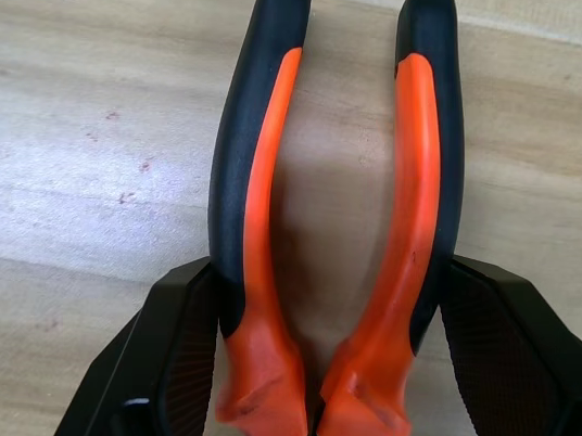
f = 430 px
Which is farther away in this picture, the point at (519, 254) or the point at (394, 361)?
The point at (519, 254)
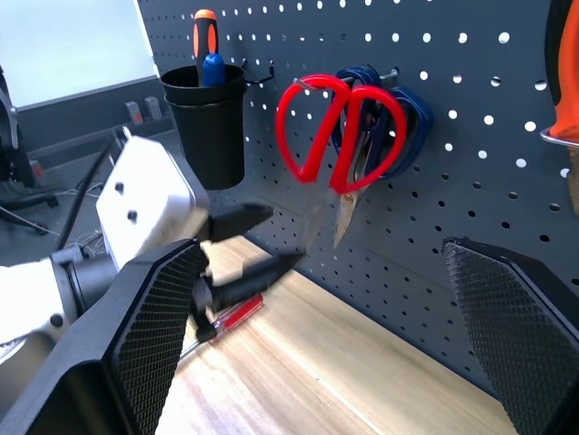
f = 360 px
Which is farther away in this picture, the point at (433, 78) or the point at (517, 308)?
The point at (433, 78)
